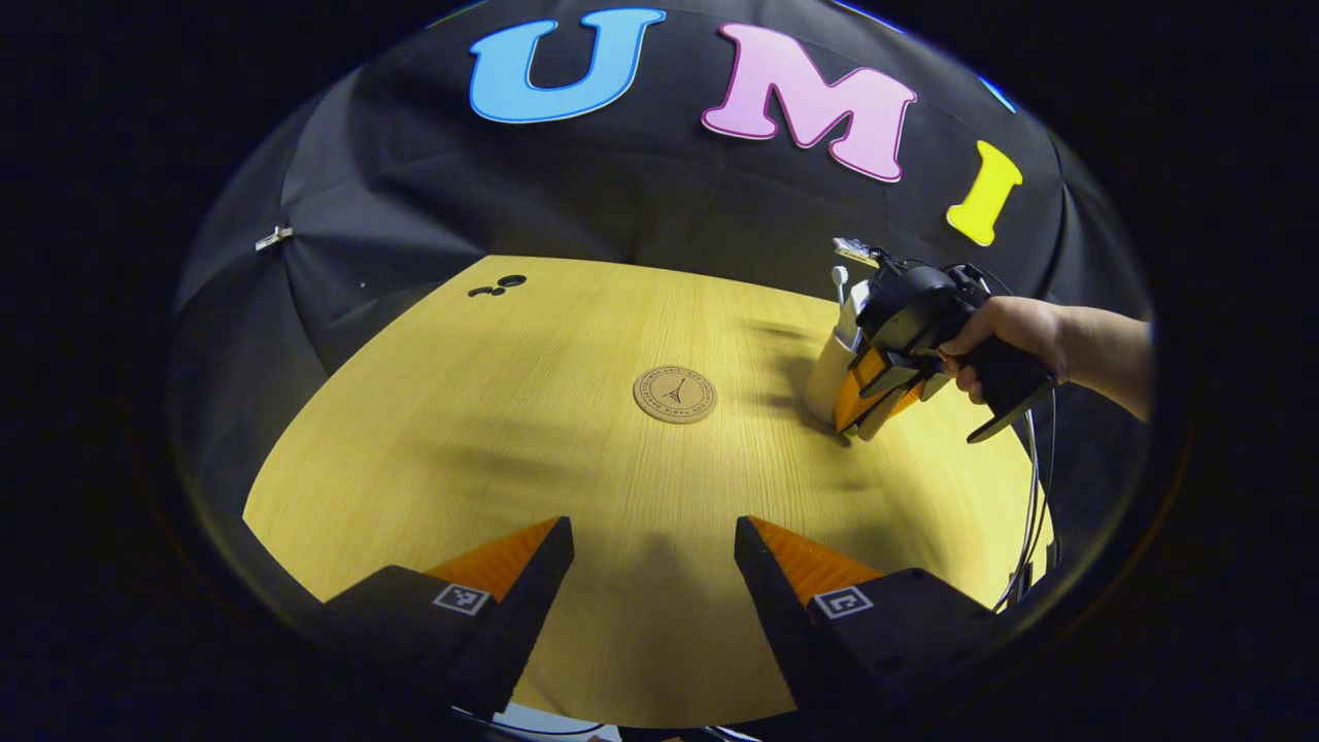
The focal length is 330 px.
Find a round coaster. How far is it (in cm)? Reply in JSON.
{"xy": [675, 398], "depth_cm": 34.1}
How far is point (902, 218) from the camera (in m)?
0.41
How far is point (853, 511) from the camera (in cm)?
24.5
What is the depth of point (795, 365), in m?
0.43
